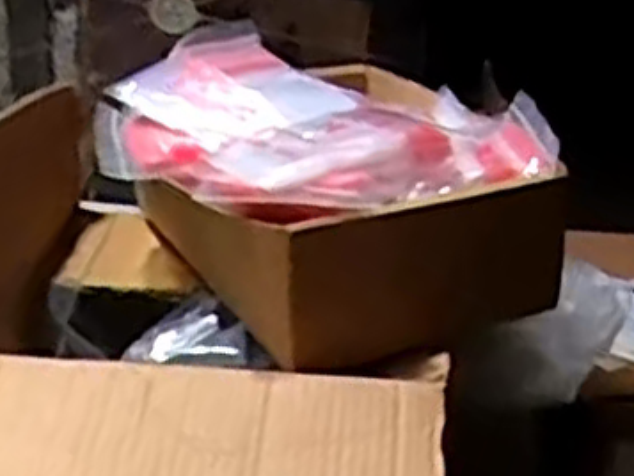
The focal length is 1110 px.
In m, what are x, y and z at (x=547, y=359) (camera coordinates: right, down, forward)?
(0.208, 0.110, 0.990)

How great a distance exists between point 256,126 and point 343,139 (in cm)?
7.8

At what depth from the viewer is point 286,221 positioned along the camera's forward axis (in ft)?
2.15

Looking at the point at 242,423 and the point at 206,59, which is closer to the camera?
the point at 242,423

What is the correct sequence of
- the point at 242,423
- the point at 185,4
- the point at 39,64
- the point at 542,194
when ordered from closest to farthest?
the point at 242,423 < the point at 542,194 < the point at 185,4 < the point at 39,64

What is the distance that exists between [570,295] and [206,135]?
1.712ft

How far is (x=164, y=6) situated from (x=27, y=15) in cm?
72.2

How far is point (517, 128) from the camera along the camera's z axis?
2.508ft

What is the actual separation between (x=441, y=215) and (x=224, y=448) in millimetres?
190

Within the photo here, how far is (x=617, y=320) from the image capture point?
1.13 meters

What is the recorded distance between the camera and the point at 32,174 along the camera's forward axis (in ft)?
2.68

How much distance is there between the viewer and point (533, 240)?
2.399 feet

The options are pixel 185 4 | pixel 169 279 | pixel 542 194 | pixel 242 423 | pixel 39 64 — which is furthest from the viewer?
pixel 39 64

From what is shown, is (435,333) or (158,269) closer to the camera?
(435,333)

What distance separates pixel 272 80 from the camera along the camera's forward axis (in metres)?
0.78

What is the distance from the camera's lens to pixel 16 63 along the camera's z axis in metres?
2.31

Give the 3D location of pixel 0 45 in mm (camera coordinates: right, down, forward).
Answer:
(-632, -389, 2325)

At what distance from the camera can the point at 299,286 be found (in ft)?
2.19

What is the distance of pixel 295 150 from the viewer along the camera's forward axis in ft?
2.22

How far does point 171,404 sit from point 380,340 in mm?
135

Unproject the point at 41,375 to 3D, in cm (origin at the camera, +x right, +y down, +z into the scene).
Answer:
(-16.1, 8.1, 68.3)

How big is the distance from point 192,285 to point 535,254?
24.5 cm
